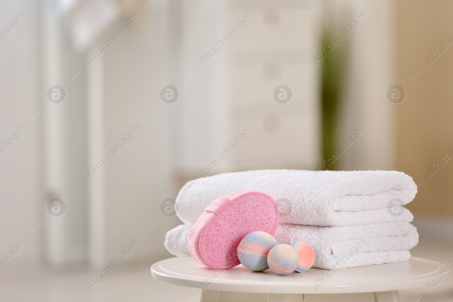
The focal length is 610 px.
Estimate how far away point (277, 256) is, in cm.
74.4
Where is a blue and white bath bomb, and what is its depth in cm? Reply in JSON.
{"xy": [255, 250], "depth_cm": 76.3}
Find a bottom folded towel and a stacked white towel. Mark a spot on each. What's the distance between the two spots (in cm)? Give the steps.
Bottom folded towel: pixel (332, 243), depth: about 80.5 cm
Stacked white towel: pixel (319, 211), depth: about 79.3 cm
Offset in the image plane: about 4.8 cm
Depth offset = 80.5 - 79.3 = 1.2 cm
Total distance = sqrt(offset in the image plane^2 + depth offset^2) = sqrt(4.8^2 + 1.2^2) = 4.9 cm
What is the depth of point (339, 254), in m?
0.80
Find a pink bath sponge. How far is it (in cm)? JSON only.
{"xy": [231, 227], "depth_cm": 79.1}
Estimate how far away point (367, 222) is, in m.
0.85
